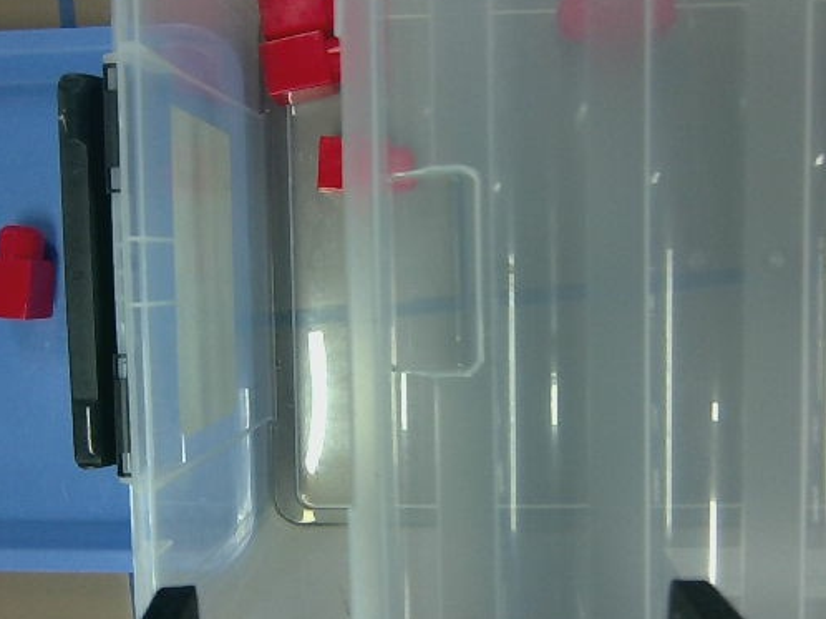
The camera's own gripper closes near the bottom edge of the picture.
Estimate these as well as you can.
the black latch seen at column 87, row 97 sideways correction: left by 4.9 in
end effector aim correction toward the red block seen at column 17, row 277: left by 9.0 in and up by 2.0 in
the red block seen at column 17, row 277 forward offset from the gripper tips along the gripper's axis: 12.3 in
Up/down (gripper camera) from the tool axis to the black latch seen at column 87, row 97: up
